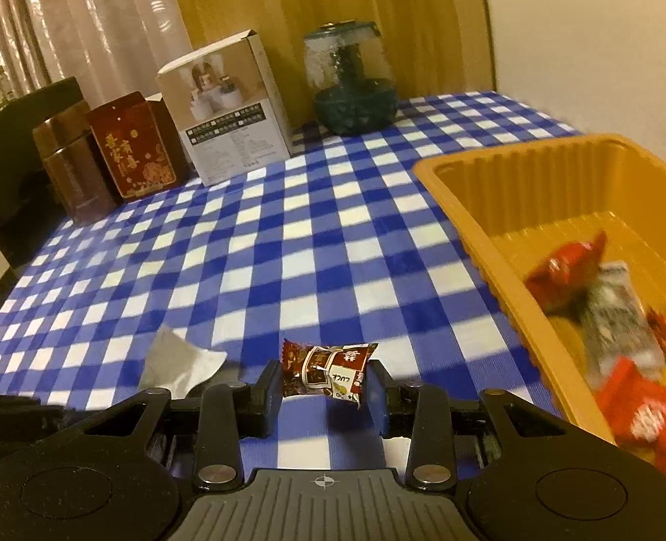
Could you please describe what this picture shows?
A black gripper is at a small wrapped item on a table with a checked cloth, with a plastic tray of packets on the right and several containers at the back.
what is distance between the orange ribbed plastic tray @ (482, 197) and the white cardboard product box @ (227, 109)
approximately 33.9cm
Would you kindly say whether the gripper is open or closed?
Partly open, around a wrapped item
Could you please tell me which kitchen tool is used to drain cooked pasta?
A colander
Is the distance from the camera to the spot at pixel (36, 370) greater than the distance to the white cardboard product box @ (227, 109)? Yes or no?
no
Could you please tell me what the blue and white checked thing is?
A tablecloth
